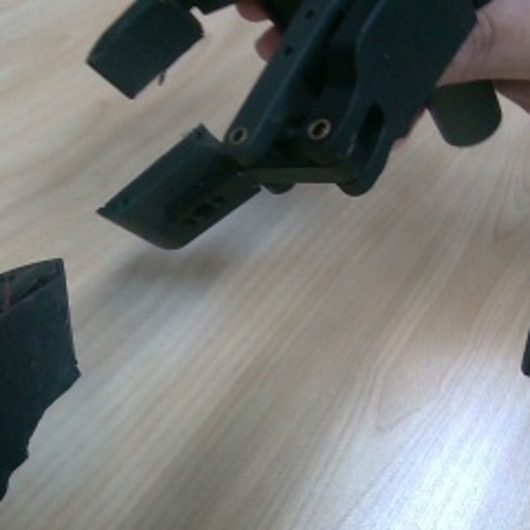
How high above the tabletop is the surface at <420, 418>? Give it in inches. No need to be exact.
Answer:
Its height is 0 inches.
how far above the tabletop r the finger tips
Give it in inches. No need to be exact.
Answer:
The tips are 4 inches up.
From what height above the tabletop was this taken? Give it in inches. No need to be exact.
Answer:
The camera is at 8 inches.
